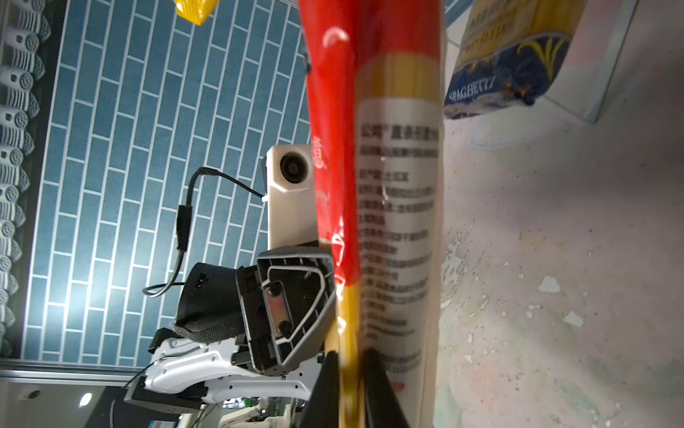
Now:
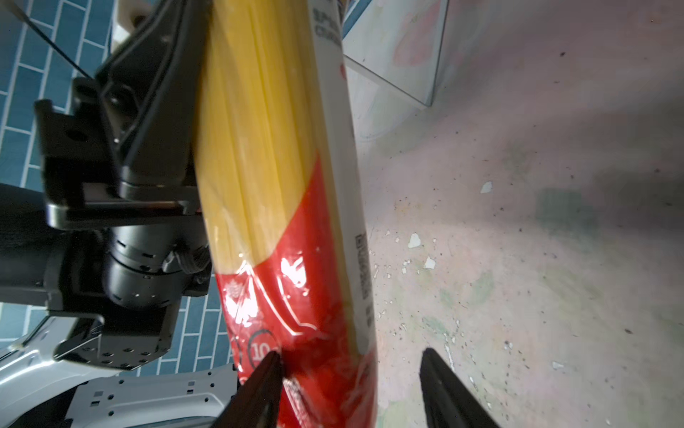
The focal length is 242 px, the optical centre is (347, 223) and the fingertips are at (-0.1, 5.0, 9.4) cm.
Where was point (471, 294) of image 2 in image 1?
[648, 381]
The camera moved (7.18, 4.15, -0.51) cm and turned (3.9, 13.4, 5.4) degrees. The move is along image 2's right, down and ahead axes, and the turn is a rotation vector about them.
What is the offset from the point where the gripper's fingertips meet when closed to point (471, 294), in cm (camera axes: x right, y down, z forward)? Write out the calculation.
Same point in image 1: (648, 381)
Lens distortion: small
Corrected for the turn = (648, 381) rotated by (-3.9, -13.4, -5.4) degrees = (553, 346)
Parallax in x = 553 - 471 = 82 px
Pixels from centre = 553 - 347 = 206 px
Depth = (focal length * move right - pixels from centre * move ahead) / parallax = (242 * 7.18 - 206 * (-0.51)) / 82 = (1737.56 - (-105.06)) / 82 = 1842.62 / 82 = 22.5 cm
Right of the camera ≈ 11.6 cm
Down from the camera ≈ 6.2 cm
From the fingertips = (right, down, depth) - fingertips = (11.6, 6.2, 22.5) - (-0.1, 5.0, 9.4) = (11.7, 1.2, 13.1) cm
Between the fingers? no
